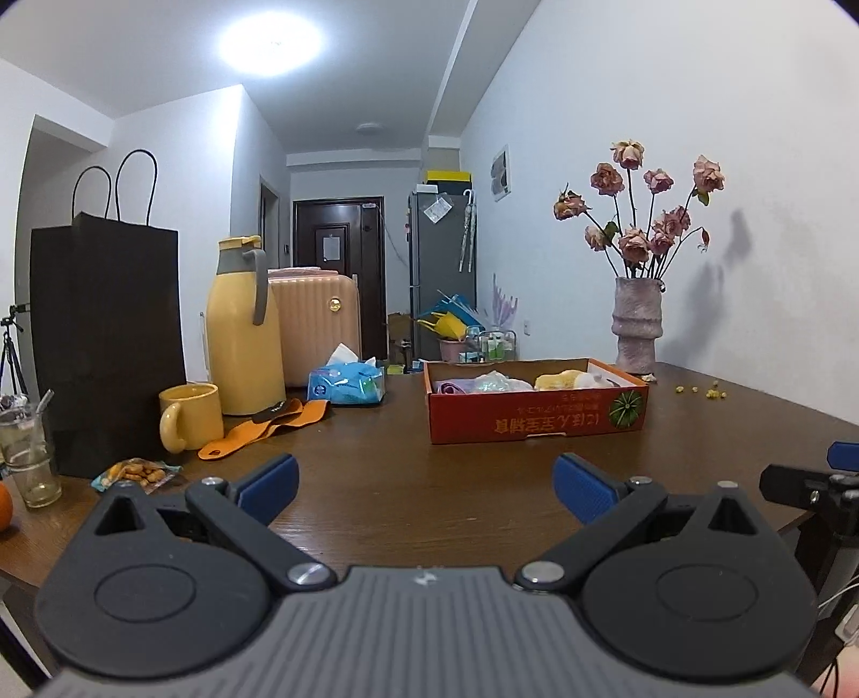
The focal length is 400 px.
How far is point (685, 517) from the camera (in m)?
0.077
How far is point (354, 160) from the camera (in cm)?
436.0
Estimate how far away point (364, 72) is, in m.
2.504
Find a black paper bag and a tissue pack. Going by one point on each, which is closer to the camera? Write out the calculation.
Black paper bag: at (108, 343), depth: about 36.5 cm
Tissue pack: at (349, 383), depth: about 68.3 cm
Compare the depths: 36.5 < 68.3
Closer to the camera: black paper bag
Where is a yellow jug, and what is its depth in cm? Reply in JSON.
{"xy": [245, 327], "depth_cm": 60.3}
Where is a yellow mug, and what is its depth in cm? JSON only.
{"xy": [191, 416], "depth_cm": 46.6}
